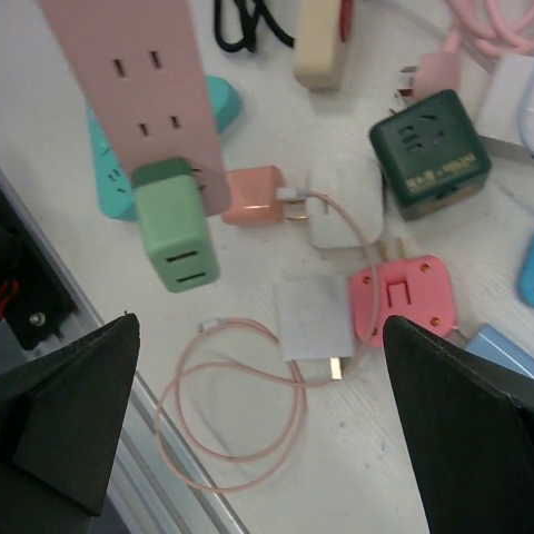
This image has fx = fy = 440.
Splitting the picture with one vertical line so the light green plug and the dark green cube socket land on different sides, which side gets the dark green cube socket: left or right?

Right

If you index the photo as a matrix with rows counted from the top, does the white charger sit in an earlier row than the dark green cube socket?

No

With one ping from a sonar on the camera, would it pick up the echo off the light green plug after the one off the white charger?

No

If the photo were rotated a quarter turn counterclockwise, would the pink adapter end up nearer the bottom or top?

Top

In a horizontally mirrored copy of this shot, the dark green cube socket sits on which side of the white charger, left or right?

Left

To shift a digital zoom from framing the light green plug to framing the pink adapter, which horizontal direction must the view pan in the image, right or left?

Right

